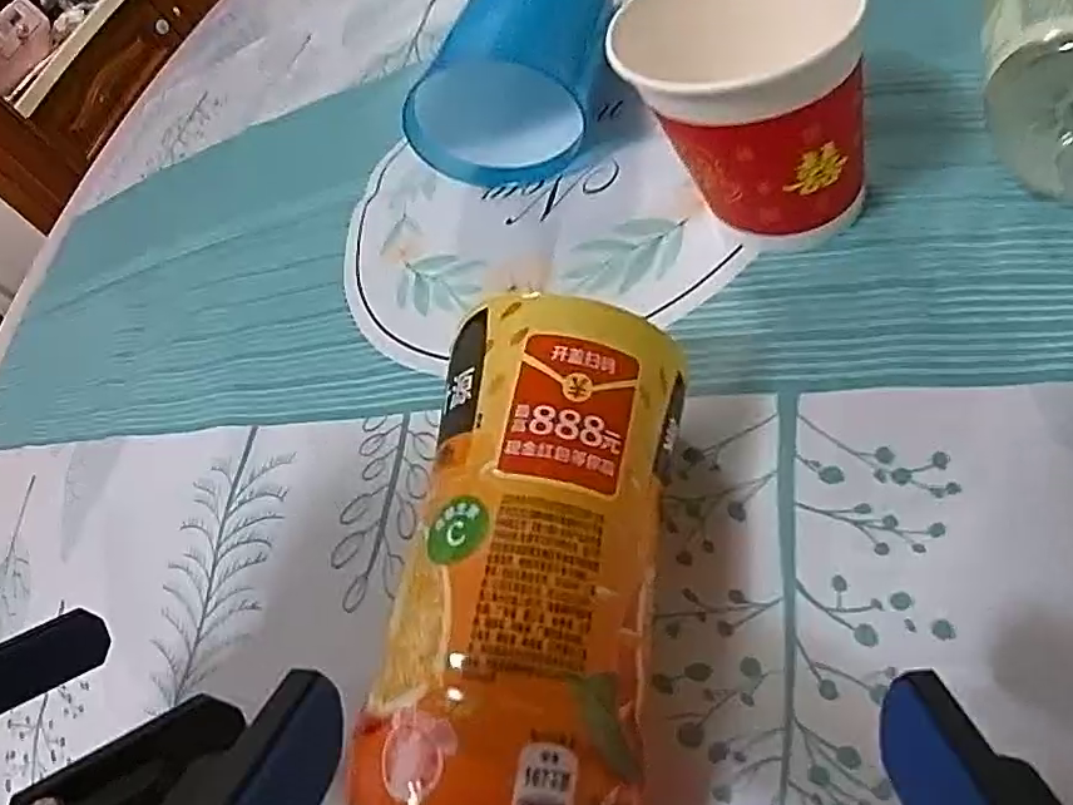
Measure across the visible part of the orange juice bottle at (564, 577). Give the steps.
Actual size ≈ 5.1 cm
Endpoints: (407, 559), (651, 588)
Apparent size = √((651 - 407)² + (588 - 559)²) = 246 px
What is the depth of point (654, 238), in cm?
24.6
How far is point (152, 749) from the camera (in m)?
0.118
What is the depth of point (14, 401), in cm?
40.7
